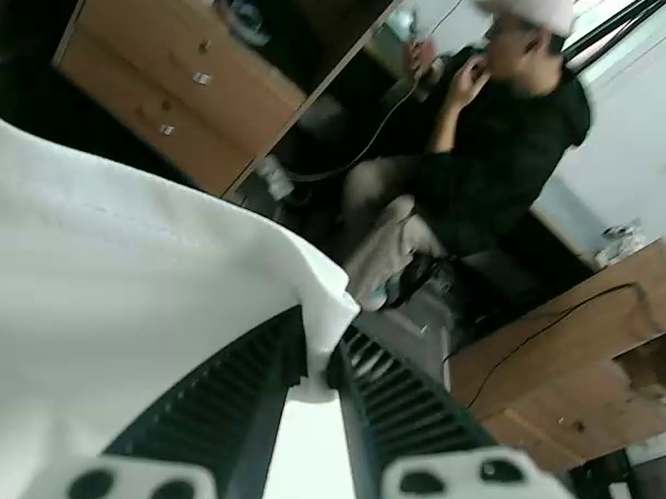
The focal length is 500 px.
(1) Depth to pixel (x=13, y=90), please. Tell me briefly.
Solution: In camera coordinates, pixel (x=13, y=90) has a depth of 4.1 feet.
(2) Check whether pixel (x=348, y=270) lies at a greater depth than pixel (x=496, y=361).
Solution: no
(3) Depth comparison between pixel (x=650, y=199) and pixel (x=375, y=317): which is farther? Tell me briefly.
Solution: Of pixel (x=650, y=199) and pixel (x=375, y=317), the more distant from the viewpoint is pixel (x=650, y=199).
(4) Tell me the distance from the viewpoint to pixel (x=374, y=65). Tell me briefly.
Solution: The distance from the camera to pixel (x=374, y=65) is 5.4 feet.
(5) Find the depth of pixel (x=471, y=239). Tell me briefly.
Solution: Pixel (x=471, y=239) is at a depth of 4.7 feet.
